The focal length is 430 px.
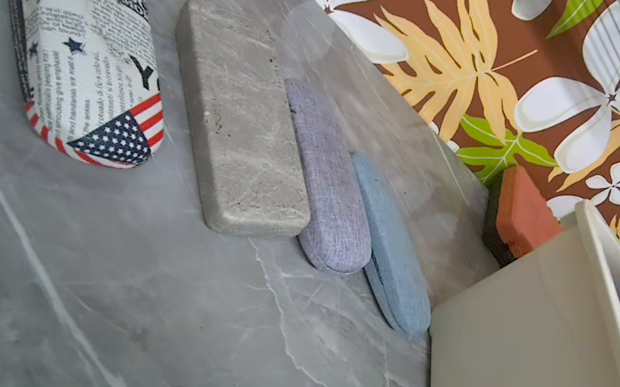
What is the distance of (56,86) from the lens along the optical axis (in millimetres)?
235

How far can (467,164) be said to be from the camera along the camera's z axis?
0.693m

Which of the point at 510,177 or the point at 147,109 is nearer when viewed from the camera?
the point at 147,109

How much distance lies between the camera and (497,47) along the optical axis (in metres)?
0.556

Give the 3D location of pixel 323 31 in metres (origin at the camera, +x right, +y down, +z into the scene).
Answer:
(0.021, -0.169, 0.514)

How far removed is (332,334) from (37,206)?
184 millimetres

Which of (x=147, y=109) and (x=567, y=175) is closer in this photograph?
(x=147, y=109)

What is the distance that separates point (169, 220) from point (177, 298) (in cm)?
4.5

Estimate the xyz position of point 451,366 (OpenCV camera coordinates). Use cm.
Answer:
(11.9, 13.7, 33.6)

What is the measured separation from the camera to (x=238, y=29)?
34.8 cm

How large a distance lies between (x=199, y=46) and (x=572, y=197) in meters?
0.662

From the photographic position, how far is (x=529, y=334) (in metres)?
0.286

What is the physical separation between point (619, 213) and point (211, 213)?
758mm

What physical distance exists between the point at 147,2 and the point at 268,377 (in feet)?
0.851

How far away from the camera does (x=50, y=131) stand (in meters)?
0.237

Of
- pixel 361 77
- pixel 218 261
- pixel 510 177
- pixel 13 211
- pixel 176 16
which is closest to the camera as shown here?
pixel 13 211

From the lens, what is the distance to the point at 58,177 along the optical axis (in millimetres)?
251

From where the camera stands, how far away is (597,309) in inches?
9.69

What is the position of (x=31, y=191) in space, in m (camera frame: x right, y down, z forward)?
(-0.127, 0.001, 0.241)

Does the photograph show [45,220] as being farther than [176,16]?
No

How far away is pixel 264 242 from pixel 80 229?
0.108 metres

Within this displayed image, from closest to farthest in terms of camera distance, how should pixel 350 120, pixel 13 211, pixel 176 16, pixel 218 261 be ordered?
pixel 13 211 < pixel 218 261 < pixel 176 16 < pixel 350 120

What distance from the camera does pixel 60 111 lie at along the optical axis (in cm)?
23.4
